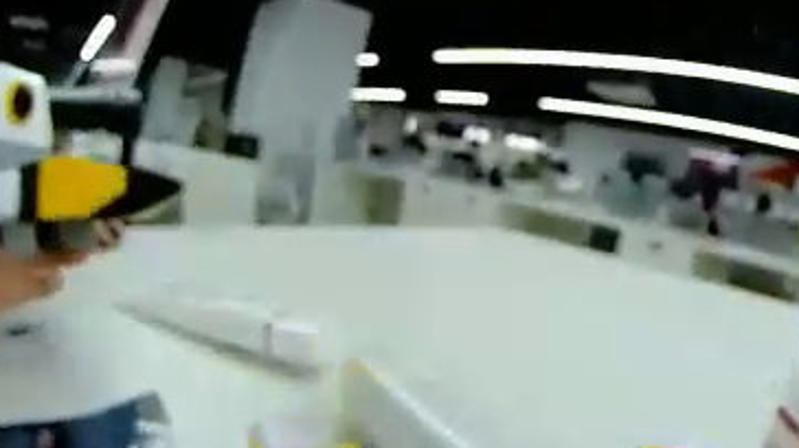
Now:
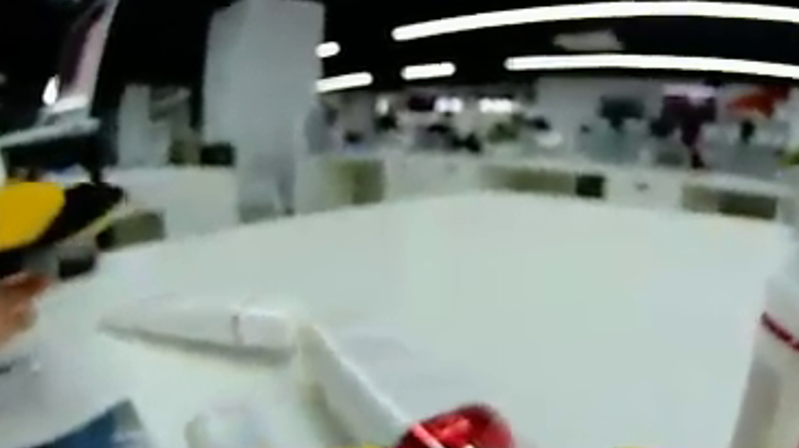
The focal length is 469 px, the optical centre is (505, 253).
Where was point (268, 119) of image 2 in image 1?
[299, 119]
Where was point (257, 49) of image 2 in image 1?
[299, 47]
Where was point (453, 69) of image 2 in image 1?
[486, 99]
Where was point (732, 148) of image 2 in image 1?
[747, 217]
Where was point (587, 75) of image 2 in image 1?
[616, 126]
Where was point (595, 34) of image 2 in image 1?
[631, 86]
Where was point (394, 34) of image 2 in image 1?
[434, 55]
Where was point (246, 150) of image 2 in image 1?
[272, 145]
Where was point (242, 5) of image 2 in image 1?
[292, 0]
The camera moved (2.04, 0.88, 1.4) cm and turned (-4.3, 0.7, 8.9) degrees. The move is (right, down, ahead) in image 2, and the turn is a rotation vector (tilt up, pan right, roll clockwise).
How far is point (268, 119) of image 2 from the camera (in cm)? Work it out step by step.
Match in image 1: (299, 119)
Lens distortion: too large to triangulate
Depth ≈ 379.5 cm
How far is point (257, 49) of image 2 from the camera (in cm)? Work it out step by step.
Match in image 1: (299, 47)
Lens distortion: too large to triangulate
Depth ≈ 360.7 cm
